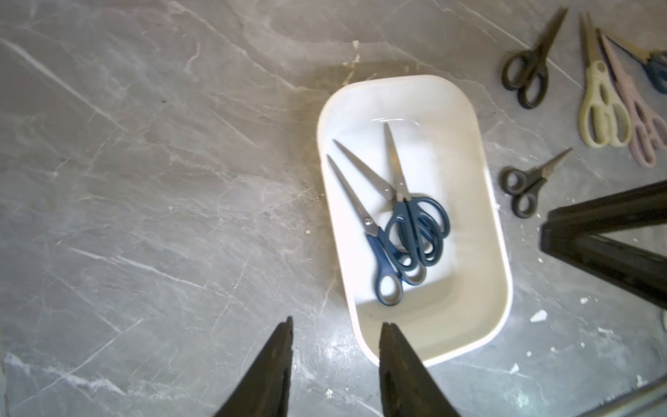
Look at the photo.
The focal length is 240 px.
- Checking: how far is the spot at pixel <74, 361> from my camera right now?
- 0.217 metres
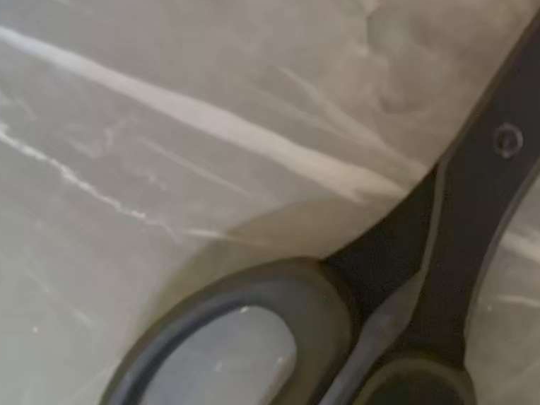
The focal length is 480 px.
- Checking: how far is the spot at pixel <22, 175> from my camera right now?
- 0.113 metres
